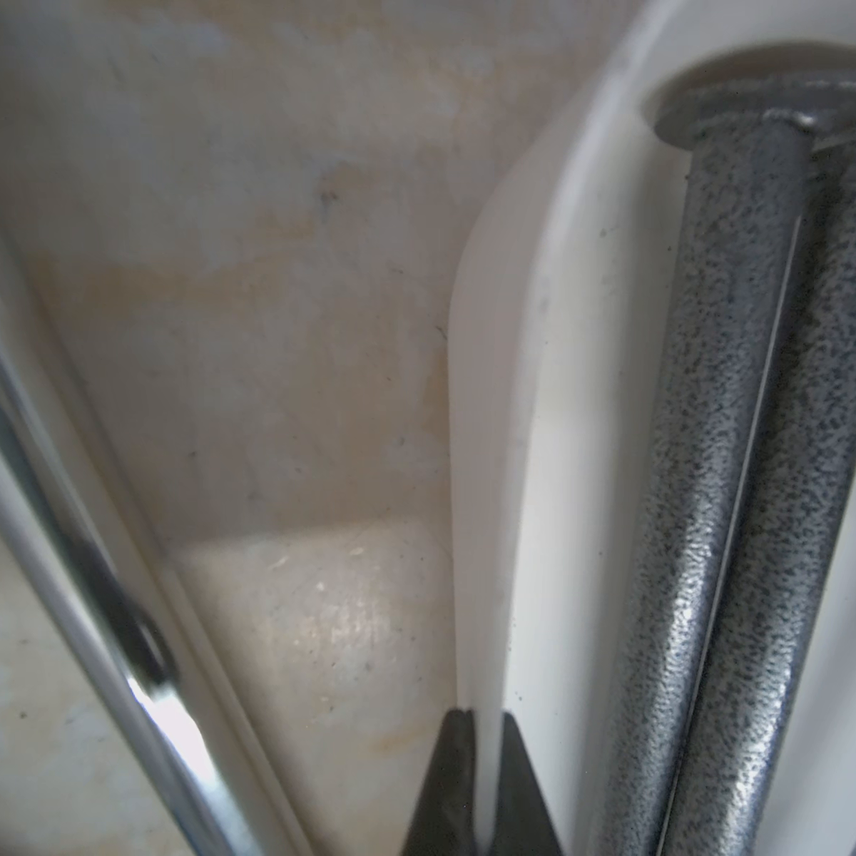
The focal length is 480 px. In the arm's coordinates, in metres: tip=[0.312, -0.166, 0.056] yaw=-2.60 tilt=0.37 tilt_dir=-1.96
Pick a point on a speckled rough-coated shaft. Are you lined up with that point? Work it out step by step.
Speckled rough-coated shaft: pixel (841, 316)
Spot straight below the gripper: (411, 592)
Offset right in the image ~ 0.076 m
Offset up in the image ~ 0.072 m
Image right, in the arm's axes = (cos(yaw), sin(yaw)) = (cos(-2.60), sin(-2.60)) = (-0.857, -0.516)
Image up, in the arm's axes = (-sin(yaw), cos(yaw)) = (0.516, -0.857)
Move = offset right * image right + offset up * image up = 0.076 * (-0.857, -0.516) + 0.072 * (0.516, -0.857) = (-0.028, -0.101) m
Goal = tip + move = (0.312, -0.166) + (-0.028, -0.101) = (0.284, -0.267) m
Distance to move = sqrt((-0.028)**2 + (-0.101)**2) = 0.105 m
Lined up (within 0.02 m)? 0.105 >= 0.02, so no
